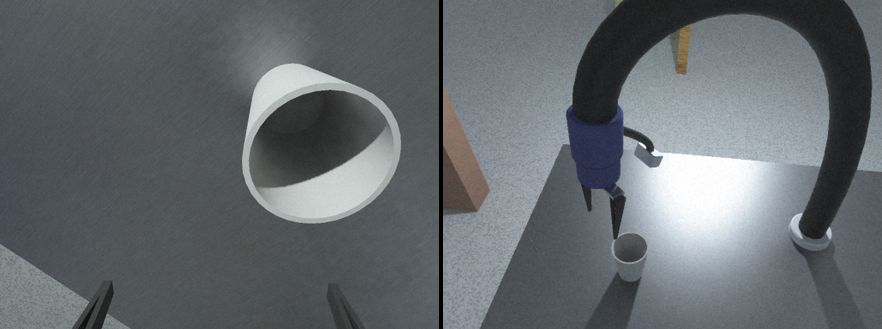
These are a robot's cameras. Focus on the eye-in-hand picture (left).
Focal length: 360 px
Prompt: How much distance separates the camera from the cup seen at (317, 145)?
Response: 8.6 in

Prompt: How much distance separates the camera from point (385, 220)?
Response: 10.9 in

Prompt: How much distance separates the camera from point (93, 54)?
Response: 8.7 in

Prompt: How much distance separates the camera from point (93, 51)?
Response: 8.6 in

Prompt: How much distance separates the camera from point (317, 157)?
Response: 8.3 in

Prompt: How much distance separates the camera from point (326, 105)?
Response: 8.9 in

